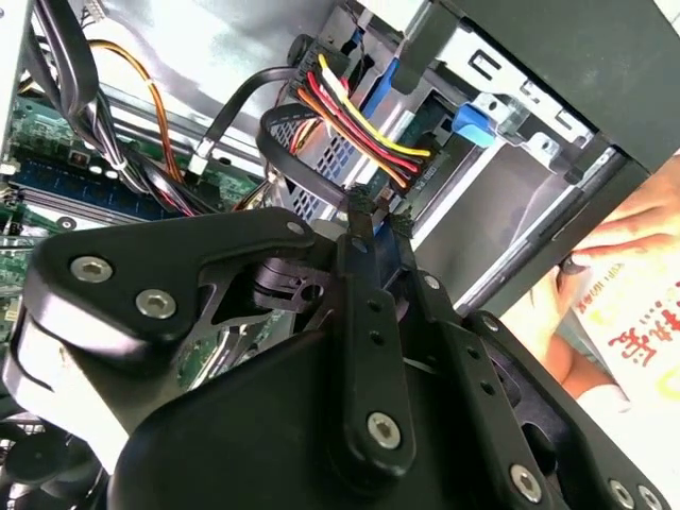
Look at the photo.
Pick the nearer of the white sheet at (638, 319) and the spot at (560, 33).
The spot at (560, 33)
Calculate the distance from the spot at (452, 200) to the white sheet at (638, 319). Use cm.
56.0 centimeters
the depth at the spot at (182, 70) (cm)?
26.4 centimeters
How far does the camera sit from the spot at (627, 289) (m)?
0.603 meters
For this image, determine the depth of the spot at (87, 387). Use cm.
6.4 centimeters
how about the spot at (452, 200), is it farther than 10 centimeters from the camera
Yes
